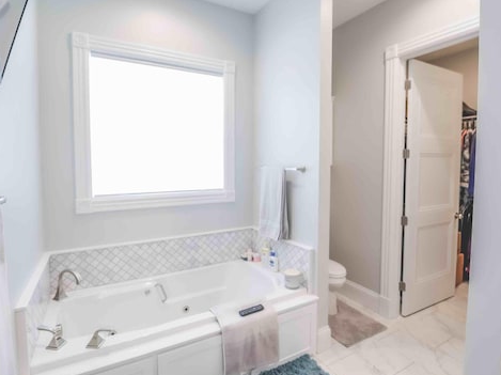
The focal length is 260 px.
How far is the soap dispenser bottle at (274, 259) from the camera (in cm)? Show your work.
Endpoints: (273, 249), (274, 271)
Real size ≈ 19.3 cm
Apparent size = √((274 − 273)² + (271 − 249)²) = 22 px
Distance = focal length × real size ÷ apparent size = 260 × 19.3 ÷ 22 = 228.1 cm
